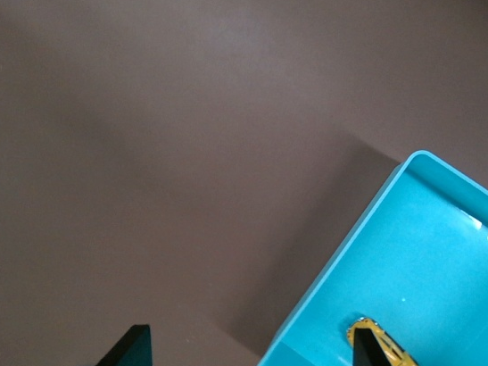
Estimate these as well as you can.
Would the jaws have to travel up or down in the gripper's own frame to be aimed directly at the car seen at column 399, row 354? down
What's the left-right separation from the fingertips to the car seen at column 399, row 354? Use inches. right: 6.8
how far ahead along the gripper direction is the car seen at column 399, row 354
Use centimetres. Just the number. 27.0
